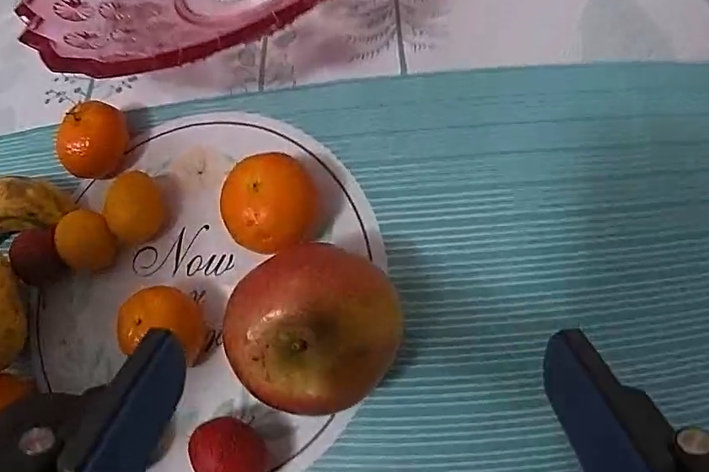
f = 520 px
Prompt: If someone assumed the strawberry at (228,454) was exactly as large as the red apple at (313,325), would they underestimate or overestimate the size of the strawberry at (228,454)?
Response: overestimate

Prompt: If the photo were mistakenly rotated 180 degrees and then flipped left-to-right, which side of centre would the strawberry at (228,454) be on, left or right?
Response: left

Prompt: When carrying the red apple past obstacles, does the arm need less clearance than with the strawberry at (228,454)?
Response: no

